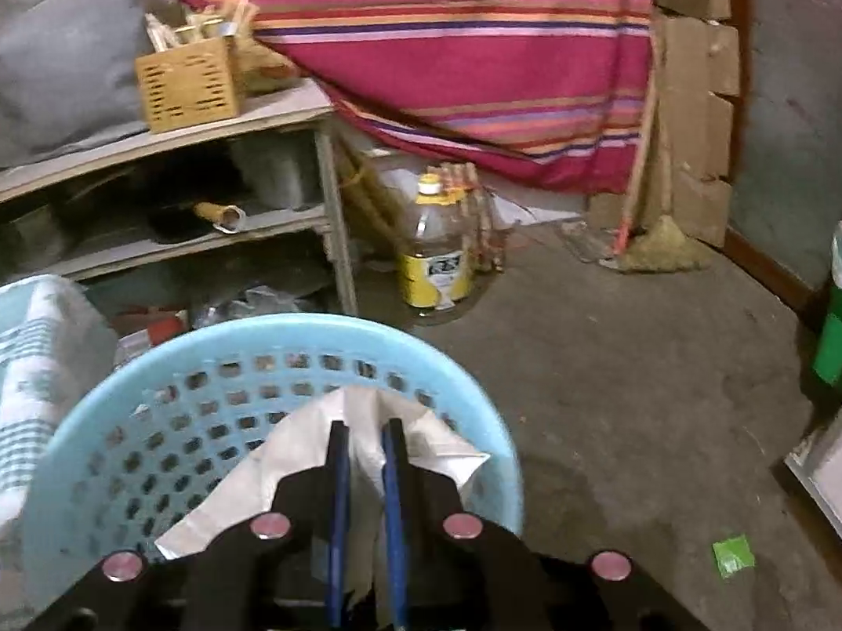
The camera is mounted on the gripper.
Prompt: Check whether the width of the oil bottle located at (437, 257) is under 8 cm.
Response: no

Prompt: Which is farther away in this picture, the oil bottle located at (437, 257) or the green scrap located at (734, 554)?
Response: The oil bottle is further away.

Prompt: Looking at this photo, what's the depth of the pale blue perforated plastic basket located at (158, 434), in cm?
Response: Roughly 29.8 cm from the viewpoint.

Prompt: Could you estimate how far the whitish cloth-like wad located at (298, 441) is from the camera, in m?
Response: The whitish cloth-like wad located at (298, 441) sits about 0.142 m away.

